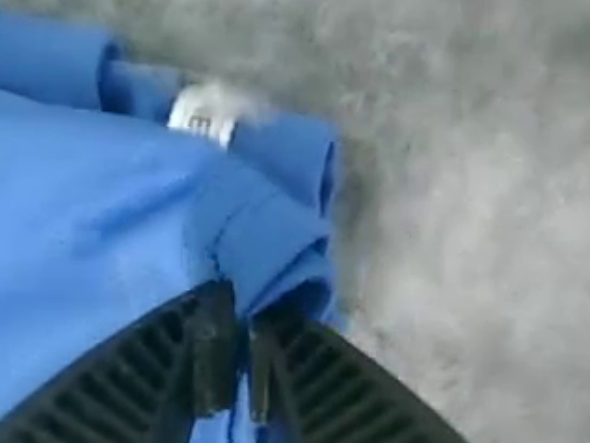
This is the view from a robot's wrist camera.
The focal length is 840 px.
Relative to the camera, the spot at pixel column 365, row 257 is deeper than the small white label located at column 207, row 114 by 2.3 cm.
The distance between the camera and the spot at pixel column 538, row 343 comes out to 17.4 cm.
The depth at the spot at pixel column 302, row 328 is 12.3 cm.
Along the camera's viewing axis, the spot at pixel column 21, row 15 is 14.2 cm out.
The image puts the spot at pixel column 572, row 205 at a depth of 16.1 cm.
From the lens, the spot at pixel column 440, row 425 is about 10.1 cm away.
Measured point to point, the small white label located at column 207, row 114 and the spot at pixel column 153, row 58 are 1.7 cm apart.
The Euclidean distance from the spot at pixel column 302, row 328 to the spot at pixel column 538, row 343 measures 7.1 cm.
